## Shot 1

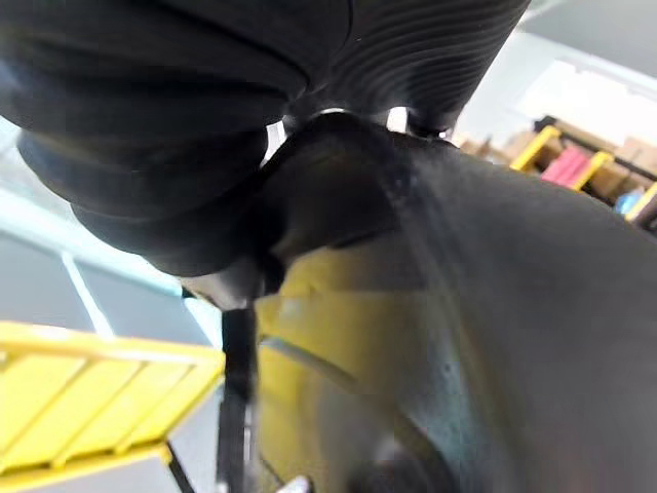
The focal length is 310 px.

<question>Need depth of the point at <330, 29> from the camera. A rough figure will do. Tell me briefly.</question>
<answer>Close to 61 mm.</answer>
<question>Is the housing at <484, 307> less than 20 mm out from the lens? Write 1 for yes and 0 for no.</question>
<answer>0</answer>
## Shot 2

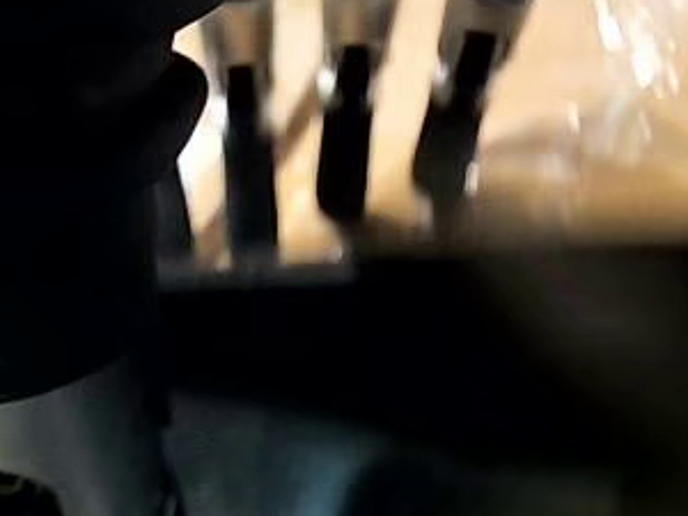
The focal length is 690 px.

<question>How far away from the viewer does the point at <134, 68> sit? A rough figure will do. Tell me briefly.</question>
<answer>52 mm or so.</answer>
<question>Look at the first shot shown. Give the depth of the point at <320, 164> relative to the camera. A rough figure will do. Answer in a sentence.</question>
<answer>That's 73 mm.</answer>
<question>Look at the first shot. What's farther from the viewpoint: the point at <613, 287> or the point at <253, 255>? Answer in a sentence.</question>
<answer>The farther one is the point at <253, 255>.</answer>
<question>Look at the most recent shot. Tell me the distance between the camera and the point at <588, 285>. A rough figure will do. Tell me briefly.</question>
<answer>About 107 mm.</answer>
